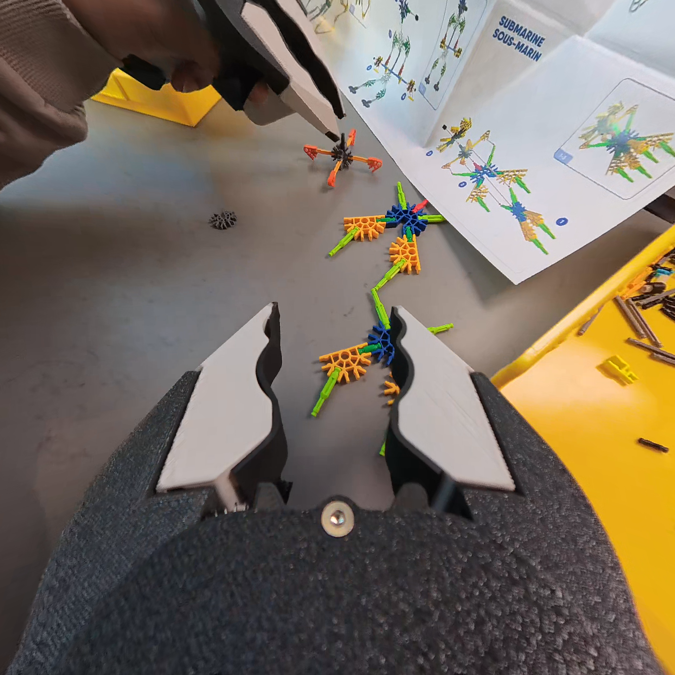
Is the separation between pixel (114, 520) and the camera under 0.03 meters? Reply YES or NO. NO.
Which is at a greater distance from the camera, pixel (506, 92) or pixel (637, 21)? Pixel (506, 92).
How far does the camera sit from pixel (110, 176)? 0.294 meters.
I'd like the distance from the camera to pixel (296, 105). 0.213 meters.
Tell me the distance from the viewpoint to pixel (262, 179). 0.288 meters.
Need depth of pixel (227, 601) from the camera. 0.042 meters.
